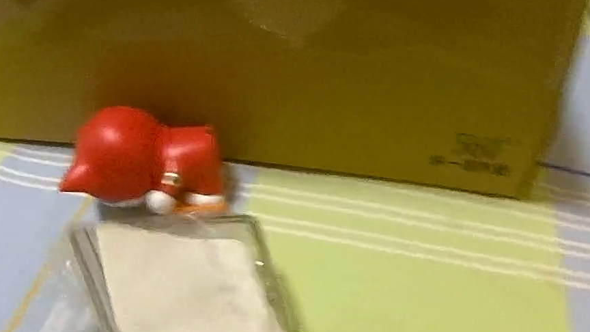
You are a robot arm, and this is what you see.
- If a crop mistakenly cut the red cat figurine out of the photo, which half was kept, left or right?
- Right.
- If the image were mistakenly rotated 180 degrees, which side of centre would the red cat figurine land on, right or left?
- Right.
